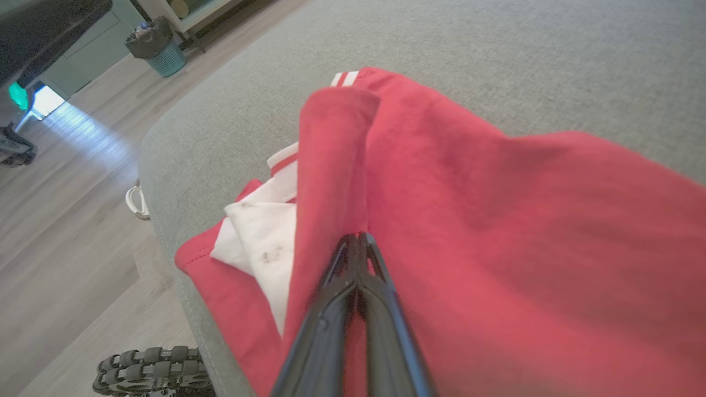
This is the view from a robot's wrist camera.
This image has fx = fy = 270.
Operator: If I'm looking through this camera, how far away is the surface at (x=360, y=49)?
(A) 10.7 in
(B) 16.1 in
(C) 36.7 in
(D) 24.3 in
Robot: (A) 10.7 in
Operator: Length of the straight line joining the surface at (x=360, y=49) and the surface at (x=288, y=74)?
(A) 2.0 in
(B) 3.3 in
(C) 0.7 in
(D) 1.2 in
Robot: (B) 3.3 in
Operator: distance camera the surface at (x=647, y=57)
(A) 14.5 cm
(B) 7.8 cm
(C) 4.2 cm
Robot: (A) 14.5 cm
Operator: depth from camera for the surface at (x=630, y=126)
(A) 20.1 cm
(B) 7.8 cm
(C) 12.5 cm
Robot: (C) 12.5 cm
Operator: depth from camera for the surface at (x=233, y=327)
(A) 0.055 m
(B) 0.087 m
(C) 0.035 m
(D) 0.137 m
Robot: (D) 0.137 m
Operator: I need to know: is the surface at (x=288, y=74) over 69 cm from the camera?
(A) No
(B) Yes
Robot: (A) No
